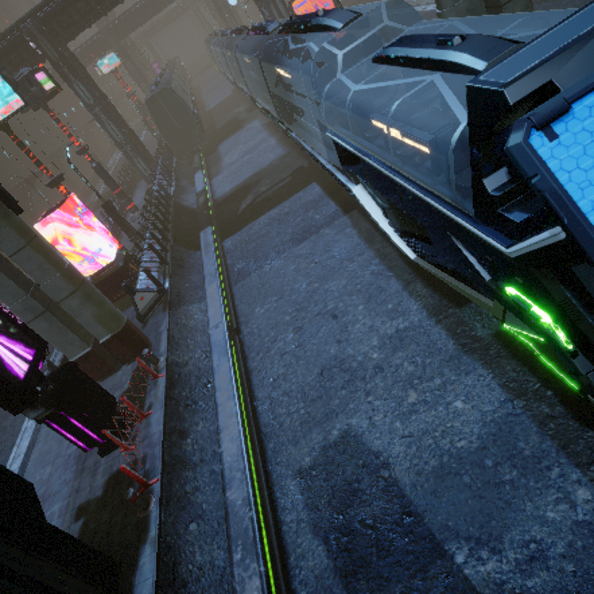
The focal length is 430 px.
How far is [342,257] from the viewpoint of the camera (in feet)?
45.6

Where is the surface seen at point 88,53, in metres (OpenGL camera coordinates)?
(-25.51, 29.79, -49.52)

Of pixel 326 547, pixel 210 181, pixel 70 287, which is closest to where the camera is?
pixel 326 547

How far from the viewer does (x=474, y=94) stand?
4.07m

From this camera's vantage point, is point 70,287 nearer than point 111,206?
Yes

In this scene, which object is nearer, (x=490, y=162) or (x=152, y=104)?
(x=490, y=162)

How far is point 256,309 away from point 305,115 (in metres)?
6.97

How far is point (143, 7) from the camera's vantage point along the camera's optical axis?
48530 mm

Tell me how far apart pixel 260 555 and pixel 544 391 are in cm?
568

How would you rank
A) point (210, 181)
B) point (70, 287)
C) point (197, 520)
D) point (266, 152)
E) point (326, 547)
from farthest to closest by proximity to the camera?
point (210, 181) > point (266, 152) > point (70, 287) > point (197, 520) > point (326, 547)

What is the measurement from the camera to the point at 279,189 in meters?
20.7

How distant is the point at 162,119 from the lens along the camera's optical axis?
30.3 m

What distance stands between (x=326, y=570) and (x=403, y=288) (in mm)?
6635

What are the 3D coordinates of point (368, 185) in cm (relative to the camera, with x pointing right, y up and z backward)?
(153, 246, -942)

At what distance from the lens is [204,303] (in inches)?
630

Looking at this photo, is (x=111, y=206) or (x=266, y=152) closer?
(x=111, y=206)

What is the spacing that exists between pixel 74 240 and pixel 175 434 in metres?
25.5

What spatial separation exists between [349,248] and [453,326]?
508 centimetres

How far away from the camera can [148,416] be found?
11203 mm

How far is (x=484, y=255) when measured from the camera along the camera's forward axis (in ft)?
17.2

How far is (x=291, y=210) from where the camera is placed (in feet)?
59.9

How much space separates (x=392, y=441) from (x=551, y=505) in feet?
8.85

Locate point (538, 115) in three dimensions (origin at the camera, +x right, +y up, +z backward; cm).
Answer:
(180, 138, -331)
